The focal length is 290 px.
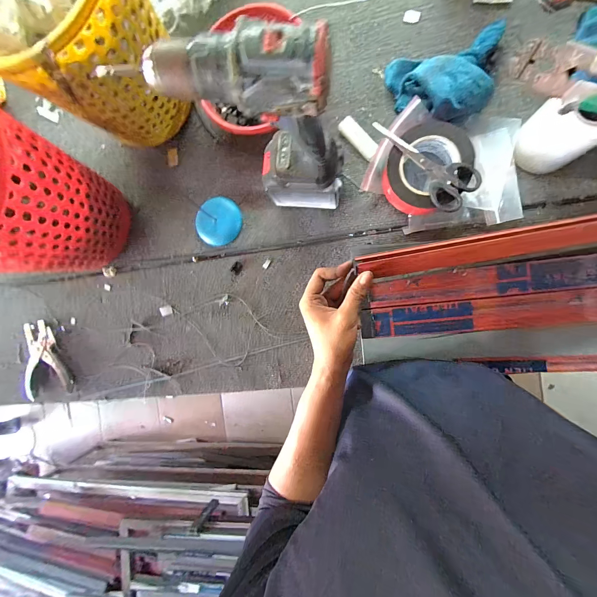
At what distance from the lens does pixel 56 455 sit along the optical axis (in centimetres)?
143.7

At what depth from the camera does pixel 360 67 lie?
0.486 metres

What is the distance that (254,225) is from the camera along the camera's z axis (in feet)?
1.713

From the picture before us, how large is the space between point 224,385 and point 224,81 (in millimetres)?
457

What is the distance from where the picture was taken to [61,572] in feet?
3.296

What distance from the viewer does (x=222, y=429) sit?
1579mm

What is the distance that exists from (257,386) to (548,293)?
49.2 centimetres

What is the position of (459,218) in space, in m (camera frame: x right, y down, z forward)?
(0.259, -0.129, 0.461)

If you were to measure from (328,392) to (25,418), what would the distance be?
1832 mm

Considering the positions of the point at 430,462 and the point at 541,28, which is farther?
the point at 541,28

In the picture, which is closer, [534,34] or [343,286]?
[343,286]

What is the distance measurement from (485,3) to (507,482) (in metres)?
0.664

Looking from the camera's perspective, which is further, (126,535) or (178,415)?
(178,415)

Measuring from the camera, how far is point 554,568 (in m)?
0.156

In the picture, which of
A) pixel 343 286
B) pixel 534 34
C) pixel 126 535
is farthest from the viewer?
pixel 126 535

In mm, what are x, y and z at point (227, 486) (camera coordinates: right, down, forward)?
(-277, 732, 1111)

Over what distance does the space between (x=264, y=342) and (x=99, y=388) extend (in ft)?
1.134

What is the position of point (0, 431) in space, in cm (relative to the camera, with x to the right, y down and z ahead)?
(-147.6, 65.8, 141.5)

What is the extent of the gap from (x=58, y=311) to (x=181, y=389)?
0.939ft

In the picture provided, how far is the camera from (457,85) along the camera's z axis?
1.357ft

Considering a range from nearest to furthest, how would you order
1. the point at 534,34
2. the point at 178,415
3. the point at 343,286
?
the point at 343,286 < the point at 534,34 < the point at 178,415

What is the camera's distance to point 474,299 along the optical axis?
0.448m

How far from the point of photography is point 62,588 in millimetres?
1005
